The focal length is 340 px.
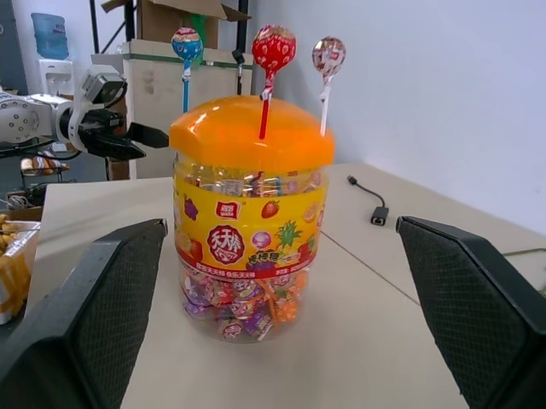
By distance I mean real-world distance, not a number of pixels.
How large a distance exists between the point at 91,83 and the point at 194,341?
32.5 cm

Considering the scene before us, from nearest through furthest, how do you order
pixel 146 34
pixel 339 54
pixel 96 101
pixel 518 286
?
pixel 518 286
pixel 339 54
pixel 96 101
pixel 146 34

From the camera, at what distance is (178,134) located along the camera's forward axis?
0.881 feet

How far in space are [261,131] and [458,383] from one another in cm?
20.3

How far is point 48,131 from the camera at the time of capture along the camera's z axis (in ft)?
1.412

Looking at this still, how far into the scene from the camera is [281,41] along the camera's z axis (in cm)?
22.2

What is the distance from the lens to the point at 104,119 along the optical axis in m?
0.423

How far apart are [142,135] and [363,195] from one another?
473mm

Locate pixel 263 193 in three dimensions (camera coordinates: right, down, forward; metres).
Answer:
(-0.004, -0.008, 0.259)

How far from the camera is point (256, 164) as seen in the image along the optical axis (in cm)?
24.8

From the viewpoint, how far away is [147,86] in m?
0.956

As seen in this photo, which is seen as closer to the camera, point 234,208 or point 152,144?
point 234,208

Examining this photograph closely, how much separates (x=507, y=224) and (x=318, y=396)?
1.887 ft

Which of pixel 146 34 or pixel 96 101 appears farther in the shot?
pixel 146 34

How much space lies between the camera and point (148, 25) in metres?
0.940

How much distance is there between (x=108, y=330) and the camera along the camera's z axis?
0.064 m

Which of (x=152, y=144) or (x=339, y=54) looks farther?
(x=152, y=144)

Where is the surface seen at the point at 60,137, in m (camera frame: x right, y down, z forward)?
(-0.269, -0.087, 0.433)

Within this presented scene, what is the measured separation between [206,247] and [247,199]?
0.057 m

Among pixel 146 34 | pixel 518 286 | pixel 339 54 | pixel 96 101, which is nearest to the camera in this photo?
pixel 518 286

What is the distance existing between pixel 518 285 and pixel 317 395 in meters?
0.263

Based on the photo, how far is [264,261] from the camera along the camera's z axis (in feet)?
0.930

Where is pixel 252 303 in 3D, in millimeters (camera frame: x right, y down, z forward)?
(-14, 89, 302)
